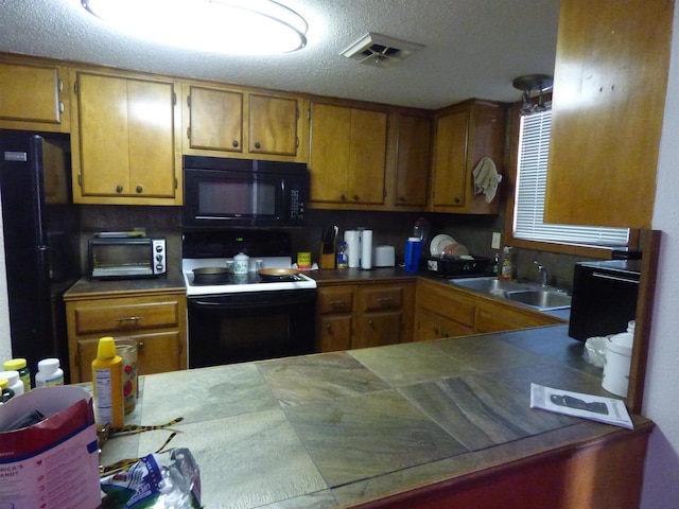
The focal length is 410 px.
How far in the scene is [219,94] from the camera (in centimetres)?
259

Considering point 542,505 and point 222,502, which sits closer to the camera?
point 222,502

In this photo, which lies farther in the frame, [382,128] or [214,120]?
[382,128]

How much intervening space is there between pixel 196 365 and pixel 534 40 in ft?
7.84

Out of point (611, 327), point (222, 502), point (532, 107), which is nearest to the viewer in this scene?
point (222, 502)

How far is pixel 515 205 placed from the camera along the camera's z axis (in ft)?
9.76

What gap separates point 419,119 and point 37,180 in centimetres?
252

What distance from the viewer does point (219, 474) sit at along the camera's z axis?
713 millimetres

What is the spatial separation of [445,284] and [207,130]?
1.83 m

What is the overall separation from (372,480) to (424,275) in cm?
238

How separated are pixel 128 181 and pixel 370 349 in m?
1.92

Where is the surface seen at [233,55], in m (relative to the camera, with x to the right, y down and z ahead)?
(-0.55, -1.03, 2.12)

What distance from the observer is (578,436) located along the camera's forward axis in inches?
34.6

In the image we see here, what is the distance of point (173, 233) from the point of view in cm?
288

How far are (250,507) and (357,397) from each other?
42 centimetres

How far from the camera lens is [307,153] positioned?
9.46ft

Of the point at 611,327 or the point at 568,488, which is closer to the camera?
the point at 568,488

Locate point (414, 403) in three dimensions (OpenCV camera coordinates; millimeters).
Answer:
(182, 362, 989)

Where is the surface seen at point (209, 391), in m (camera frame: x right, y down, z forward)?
(-0.33, 0.35, 1.02)

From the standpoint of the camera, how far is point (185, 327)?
2352mm

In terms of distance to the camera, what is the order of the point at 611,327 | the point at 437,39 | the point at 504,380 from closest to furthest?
the point at 504,380 < the point at 611,327 < the point at 437,39

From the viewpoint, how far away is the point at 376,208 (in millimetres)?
3162

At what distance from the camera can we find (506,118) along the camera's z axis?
9.73ft
